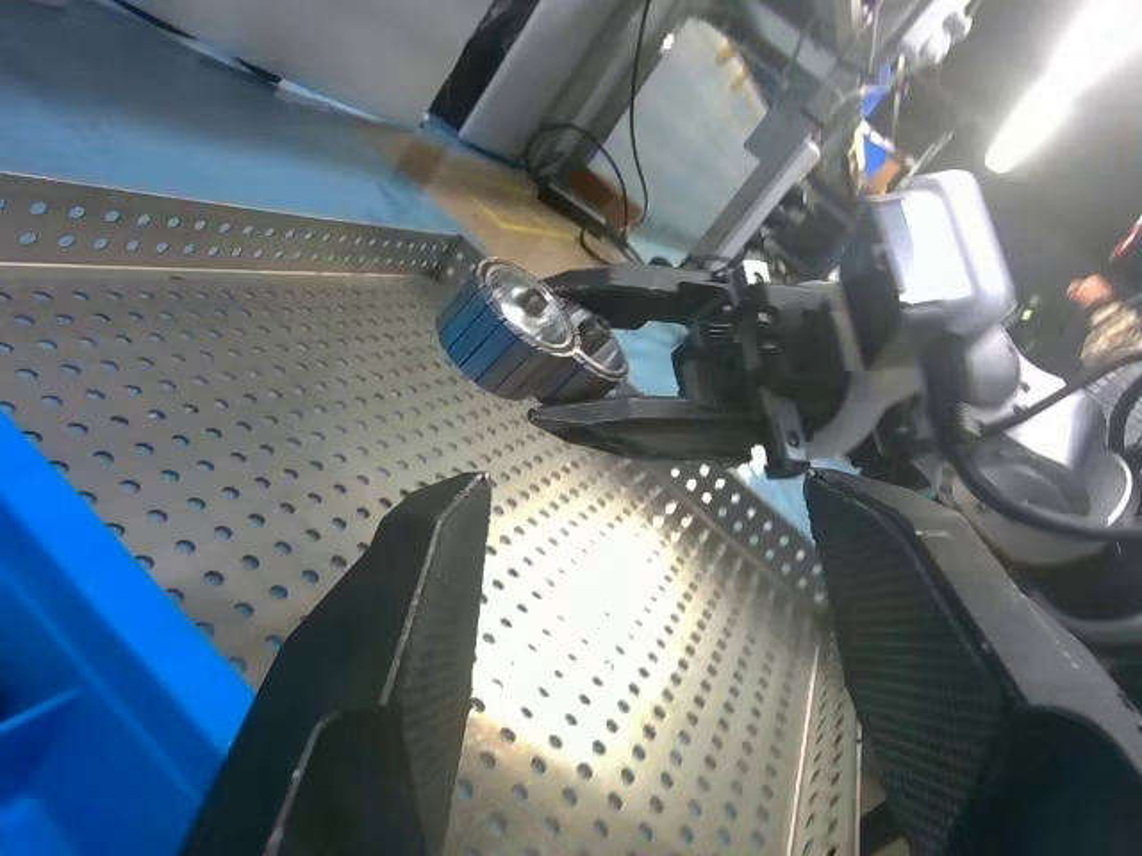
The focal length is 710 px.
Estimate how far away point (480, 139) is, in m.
1.054
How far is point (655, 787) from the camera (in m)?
0.265
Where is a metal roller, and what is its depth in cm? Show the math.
Location: (509, 334)
Edge pixels: (458, 293), (568, 378)
Size in pixels = √((568 − 458)² + (378 − 293)²) = 139 px
Physical size ≈ 4.1 cm
Distance from the camera = focal length × physical size / size in pixels = 710 × 4.1 / 139 = 20.9 cm
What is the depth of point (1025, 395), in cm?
25.5
